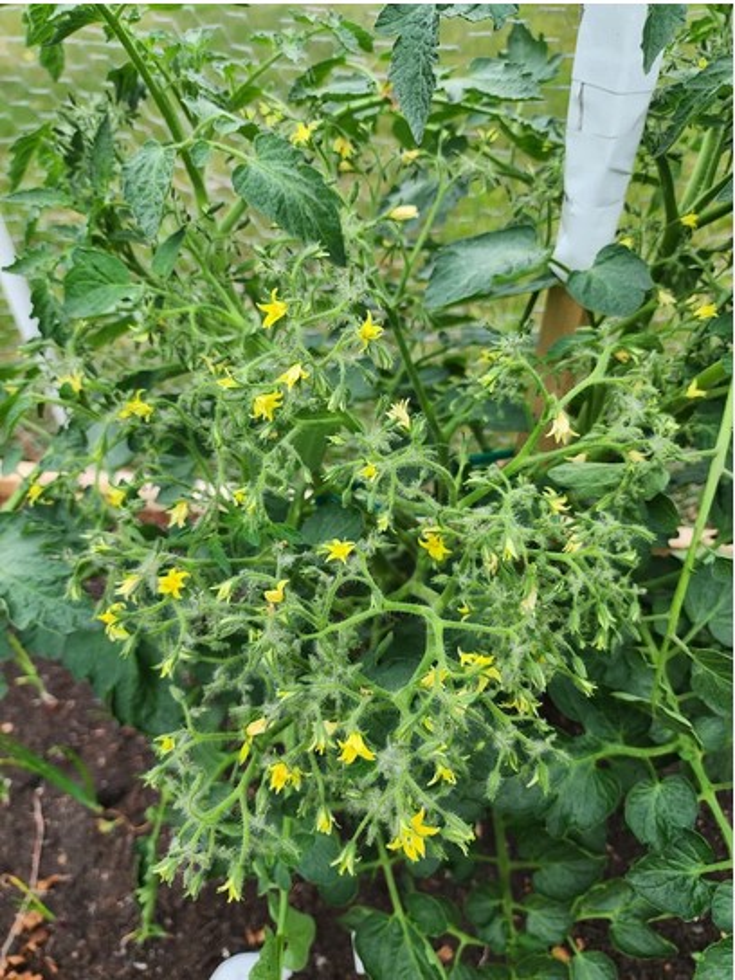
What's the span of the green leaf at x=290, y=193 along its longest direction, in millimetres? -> Around 76 mm, longest side.
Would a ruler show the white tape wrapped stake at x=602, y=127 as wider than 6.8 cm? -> No.
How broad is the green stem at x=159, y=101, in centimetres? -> Best guess: 0.7 cm.
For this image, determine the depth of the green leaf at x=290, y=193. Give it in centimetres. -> Close to 76.9 cm.
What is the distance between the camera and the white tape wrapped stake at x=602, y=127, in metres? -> The camera is 0.834 m from the white tape wrapped stake at x=602, y=127.
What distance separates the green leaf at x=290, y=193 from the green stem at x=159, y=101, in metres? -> Approximately 0.108 m.
